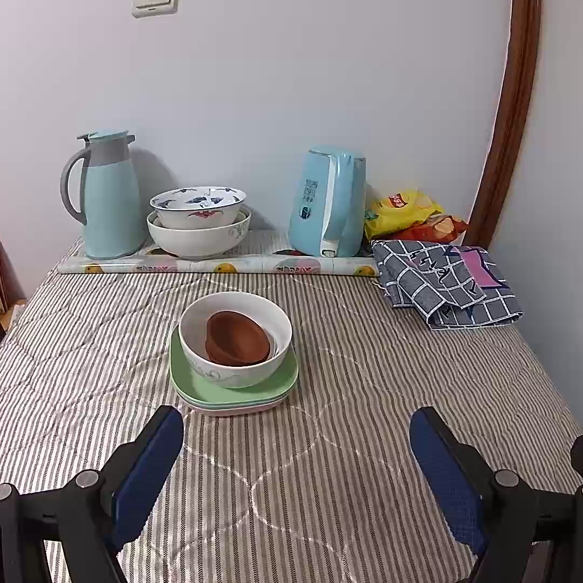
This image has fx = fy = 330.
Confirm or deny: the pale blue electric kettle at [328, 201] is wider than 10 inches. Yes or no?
No
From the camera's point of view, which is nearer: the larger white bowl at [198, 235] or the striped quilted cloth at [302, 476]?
striped quilted cloth
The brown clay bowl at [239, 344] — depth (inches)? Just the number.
14.1
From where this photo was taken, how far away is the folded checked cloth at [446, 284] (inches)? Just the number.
21.7
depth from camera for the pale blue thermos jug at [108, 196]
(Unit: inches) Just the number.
19.4
